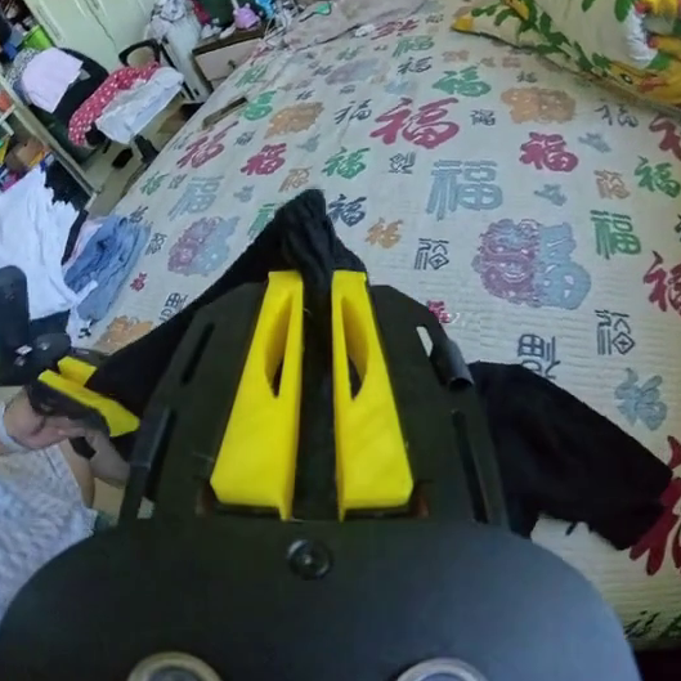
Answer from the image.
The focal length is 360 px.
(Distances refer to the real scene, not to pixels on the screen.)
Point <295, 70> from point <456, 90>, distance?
831 mm
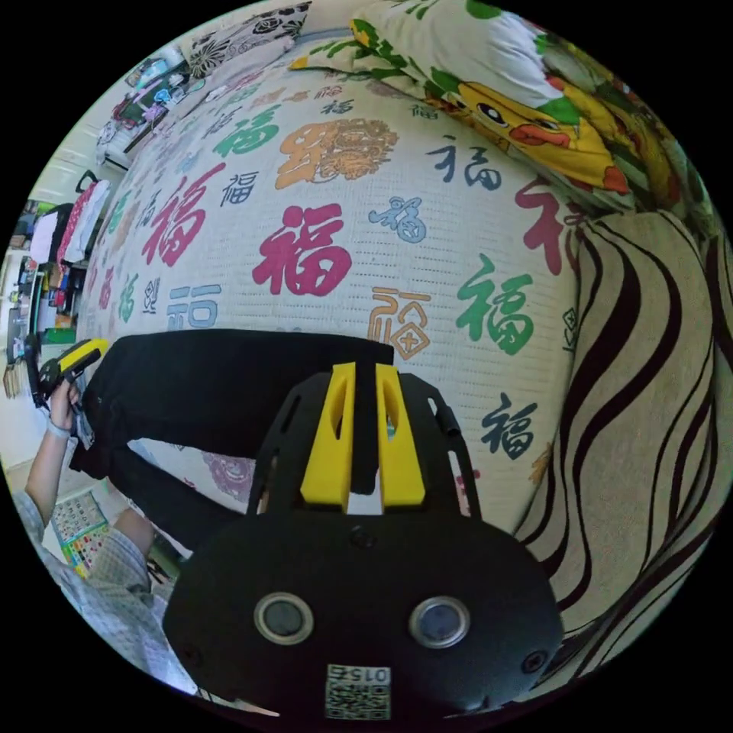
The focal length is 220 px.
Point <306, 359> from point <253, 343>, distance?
93 mm
